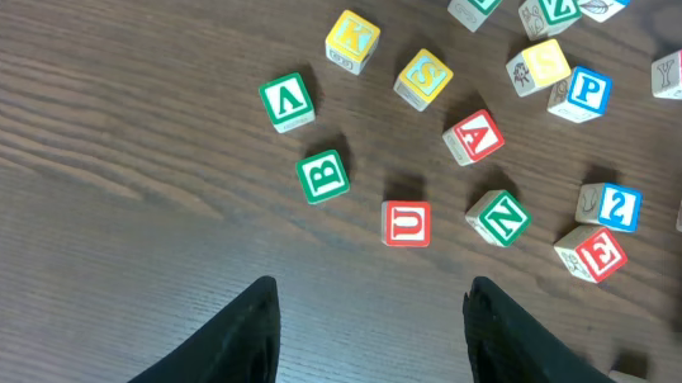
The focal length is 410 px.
Seen from the wrist camera, the yellow block at [426, 74] is offset from the fingertips by 4.1 cm right.
The in-plane displacement between the gripper axis and the cube at [354, 36] amounts to 1.1 cm left and 1.9 cm up.
Along where the gripper points, the separation between its tips and the cube at [354, 36] is 23.1 cm.
